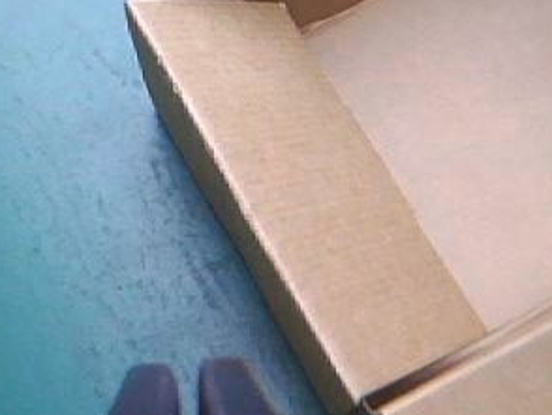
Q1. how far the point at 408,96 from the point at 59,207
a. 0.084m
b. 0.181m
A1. b

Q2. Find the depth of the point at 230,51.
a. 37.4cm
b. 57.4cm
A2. a

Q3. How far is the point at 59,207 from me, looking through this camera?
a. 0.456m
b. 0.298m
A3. a

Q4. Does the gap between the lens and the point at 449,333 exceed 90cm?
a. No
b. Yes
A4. a

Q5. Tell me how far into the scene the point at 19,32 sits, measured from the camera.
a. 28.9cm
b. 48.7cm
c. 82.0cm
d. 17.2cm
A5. b

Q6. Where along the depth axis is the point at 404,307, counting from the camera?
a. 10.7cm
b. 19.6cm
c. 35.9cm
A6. c

